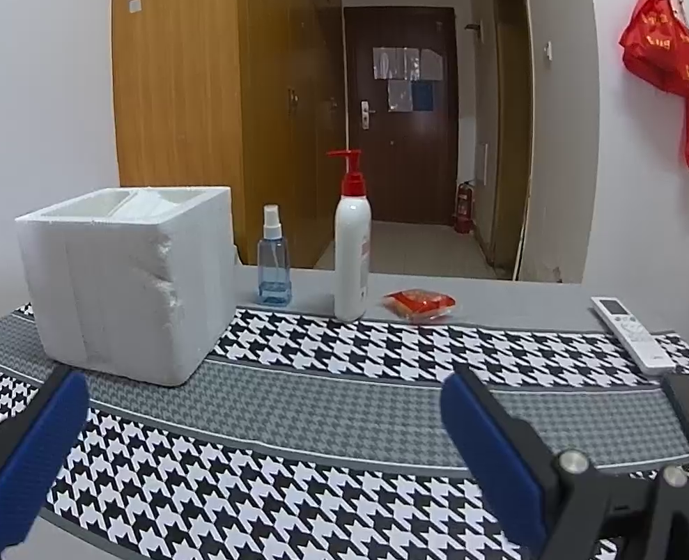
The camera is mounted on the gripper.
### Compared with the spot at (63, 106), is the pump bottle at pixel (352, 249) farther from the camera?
No.

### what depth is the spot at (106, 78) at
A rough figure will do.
1.4 m.

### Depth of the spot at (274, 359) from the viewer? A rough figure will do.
0.4 m.

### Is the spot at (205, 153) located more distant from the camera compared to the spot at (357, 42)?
No.

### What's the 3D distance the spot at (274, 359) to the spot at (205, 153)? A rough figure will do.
1.3 m.

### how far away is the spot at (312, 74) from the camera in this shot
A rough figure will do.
2.4 m.

